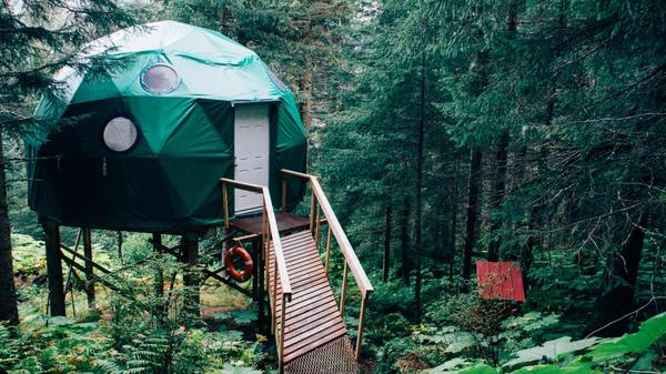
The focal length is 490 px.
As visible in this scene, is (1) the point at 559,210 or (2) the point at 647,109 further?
(1) the point at 559,210

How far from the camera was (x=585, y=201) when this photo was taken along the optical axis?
554 centimetres

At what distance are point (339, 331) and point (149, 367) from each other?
330 centimetres

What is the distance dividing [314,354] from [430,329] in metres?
1.71

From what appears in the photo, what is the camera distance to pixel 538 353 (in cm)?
230

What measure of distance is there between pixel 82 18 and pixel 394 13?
8624 millimetres

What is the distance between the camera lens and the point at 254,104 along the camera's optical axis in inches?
407

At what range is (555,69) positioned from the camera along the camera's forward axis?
247 inches

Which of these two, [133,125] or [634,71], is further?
[133,125]

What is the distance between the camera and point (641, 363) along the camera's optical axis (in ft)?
5.13

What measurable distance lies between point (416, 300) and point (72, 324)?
7343mm

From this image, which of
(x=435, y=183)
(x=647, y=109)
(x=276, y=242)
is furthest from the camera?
(x=435, y=183)

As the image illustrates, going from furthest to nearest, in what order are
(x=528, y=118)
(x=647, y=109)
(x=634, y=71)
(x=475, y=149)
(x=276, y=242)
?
(x=475, y=149), (x=528, y=118), (x=276, y=242), (x=634, y=71), (x=647, y=109)

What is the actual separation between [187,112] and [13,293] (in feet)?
13.5

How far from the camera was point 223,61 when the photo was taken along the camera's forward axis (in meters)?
10.6

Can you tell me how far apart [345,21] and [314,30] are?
136cm

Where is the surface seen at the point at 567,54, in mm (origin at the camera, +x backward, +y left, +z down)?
(-6430, -3055, -1719)

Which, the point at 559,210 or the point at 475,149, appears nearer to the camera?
the point at 559,210

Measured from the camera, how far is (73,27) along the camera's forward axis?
776 cm

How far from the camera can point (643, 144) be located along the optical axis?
4652 millimetres

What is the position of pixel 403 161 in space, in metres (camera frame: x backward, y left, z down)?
(-14.43, -2.06, -0.75)

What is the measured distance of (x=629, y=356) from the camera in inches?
84.2

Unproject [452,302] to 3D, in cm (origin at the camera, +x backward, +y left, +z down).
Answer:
(-623, -150, 145)
